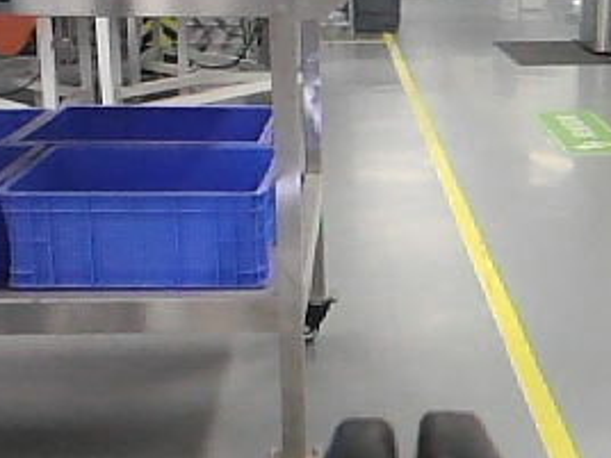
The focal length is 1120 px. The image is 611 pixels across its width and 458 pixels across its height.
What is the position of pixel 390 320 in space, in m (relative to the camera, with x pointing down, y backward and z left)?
(0.211, -2.601, -0.200)

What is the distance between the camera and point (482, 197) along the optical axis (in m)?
3.505

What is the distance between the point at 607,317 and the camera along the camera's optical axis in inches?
101.84

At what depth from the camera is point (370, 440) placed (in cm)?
11.1

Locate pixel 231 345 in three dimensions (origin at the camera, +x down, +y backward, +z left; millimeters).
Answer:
(252, -2476, 157)

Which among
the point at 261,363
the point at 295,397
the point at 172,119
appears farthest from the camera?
the point at 261,363

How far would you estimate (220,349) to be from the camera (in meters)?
2.461

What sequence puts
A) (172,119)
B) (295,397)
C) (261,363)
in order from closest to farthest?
(295,397)
(172,119)
(261,363)

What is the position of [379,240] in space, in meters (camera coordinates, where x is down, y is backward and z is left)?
(0.032, -3.135, -0.210)

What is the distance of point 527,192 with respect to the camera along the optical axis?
3558 millimetres

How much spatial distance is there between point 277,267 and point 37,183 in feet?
1.545

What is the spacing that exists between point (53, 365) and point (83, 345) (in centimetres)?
10.8

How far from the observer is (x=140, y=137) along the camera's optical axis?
7.203 feet

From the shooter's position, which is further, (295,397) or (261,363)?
(261,363)

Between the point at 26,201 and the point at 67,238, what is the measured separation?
82 mm

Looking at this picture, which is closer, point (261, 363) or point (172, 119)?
point (172, 119)

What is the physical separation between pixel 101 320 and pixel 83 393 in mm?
625

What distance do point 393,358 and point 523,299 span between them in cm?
47.3

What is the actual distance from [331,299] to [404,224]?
0.785 meters

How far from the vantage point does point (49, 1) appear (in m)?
1.588

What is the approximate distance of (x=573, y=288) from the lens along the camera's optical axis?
2766 mm

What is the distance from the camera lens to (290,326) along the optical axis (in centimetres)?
172.5
